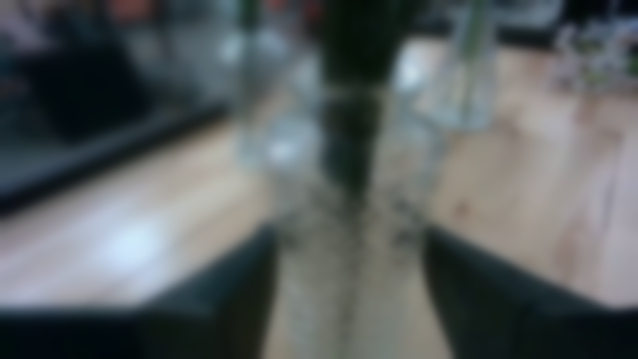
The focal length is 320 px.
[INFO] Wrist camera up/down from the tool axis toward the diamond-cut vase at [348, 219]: Up
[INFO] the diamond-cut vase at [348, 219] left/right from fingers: Left by 0.3 cm
